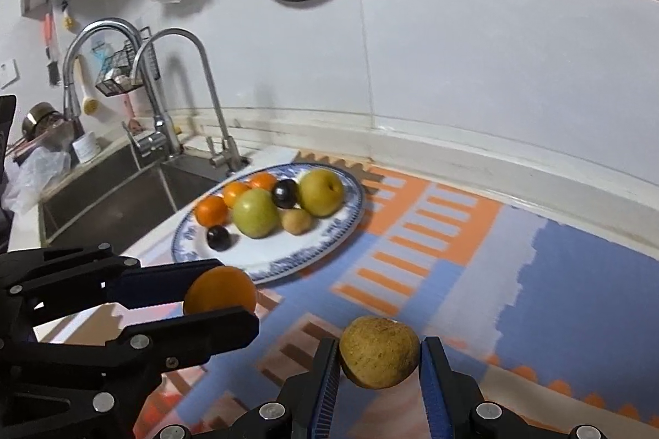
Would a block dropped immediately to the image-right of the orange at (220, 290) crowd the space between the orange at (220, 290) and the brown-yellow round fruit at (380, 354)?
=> yes
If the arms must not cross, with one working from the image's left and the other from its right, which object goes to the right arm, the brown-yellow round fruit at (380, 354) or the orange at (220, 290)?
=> the brown-yellow round fruit
